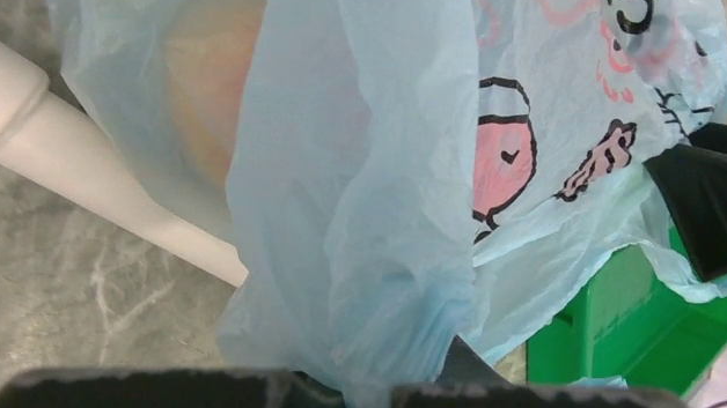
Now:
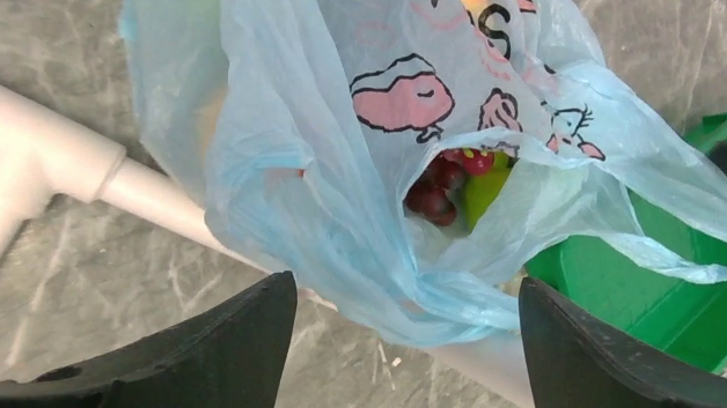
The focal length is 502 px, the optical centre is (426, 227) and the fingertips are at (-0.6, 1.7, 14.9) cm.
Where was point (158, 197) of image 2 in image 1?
[88, 163]
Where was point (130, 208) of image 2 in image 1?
[39, 177]
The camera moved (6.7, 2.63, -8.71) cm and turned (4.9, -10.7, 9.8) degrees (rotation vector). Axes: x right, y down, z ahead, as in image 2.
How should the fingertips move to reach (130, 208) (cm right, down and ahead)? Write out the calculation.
Same point in image 1: (39, 177)
Lens distortion: small
Without the rotation = (39, 177) rotated by (-4.9, 10.7, -9.8) degrees = (172, 275)
Disparity in y = 275 - 208 = 67 px
Pixels from centre = 275 - 227 = 48 px
Depth = (focal length * move down - pixels from centre * move ahead) / disparity = (502 * 2.63 - 48 * (-8.71)) / 67 = (1320.26 - (-418.08)) / 67 = 1738.34 / 67 = 25.9 cm
Right of the camera ≈ -15.5 cm
Down from the camera ≈ -1.0 cm
From the fingertips = (right, down, depth) - fingertips = (-15.5, -1.0, 25.9) - (-0.6, 1.7, 14.9) = (-14.9, -2.7, 11.0) cm
Between the fingers? no
